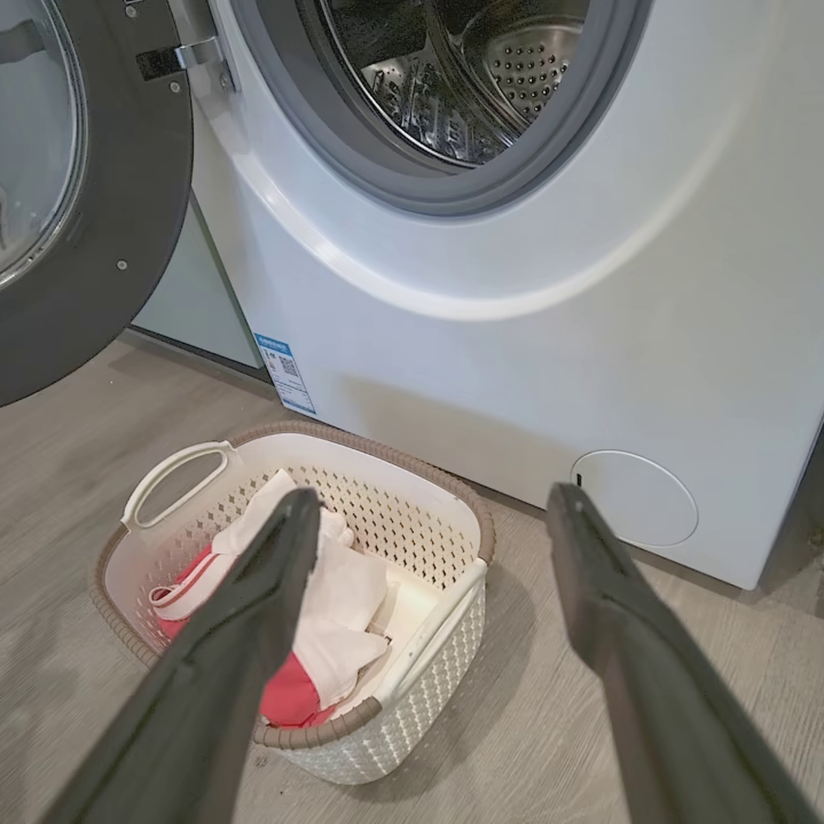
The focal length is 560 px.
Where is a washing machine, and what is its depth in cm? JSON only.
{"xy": [611, 285], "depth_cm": 36.4}
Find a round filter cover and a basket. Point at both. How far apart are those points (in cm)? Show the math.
Round filter cover: pixel (634, 497), depth ≈ 47.8 cm
Basket: pixel (405, 708), depth ≈ 34.0 cm
Difference in the image plane ≈ 22.0 cm
Depth difference = 47.8 − 34.0 = 13.8 cm
Total distance = √(difference in the image plane² + depth difference²) = √(22.0² + 13.8²) = 26.0 cm
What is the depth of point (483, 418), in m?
0.530
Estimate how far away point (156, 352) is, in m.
1.032
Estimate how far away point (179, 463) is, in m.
0.486
